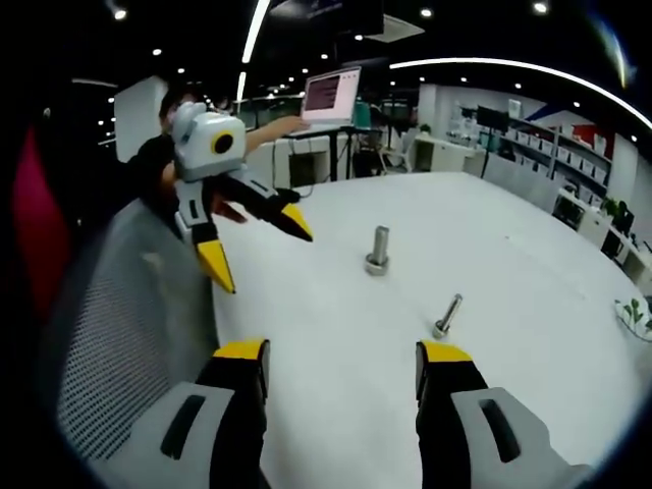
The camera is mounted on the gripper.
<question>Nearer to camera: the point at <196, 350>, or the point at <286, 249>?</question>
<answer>The point at <196, 350>.</answer>
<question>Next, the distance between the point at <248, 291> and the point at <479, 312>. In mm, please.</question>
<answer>308 mm.</answer>
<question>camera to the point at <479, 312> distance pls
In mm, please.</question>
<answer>229 mm.</answer>
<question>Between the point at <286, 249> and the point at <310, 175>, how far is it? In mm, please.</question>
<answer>2010 mm.</answer>
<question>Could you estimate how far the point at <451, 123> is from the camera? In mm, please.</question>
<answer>3451 mm.</answer>
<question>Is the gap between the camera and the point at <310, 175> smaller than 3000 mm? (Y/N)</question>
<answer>Y.</answer>
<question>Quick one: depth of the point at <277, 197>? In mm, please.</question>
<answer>241 mm.</answer>
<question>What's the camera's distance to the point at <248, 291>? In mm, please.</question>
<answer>267 mm.</answer>
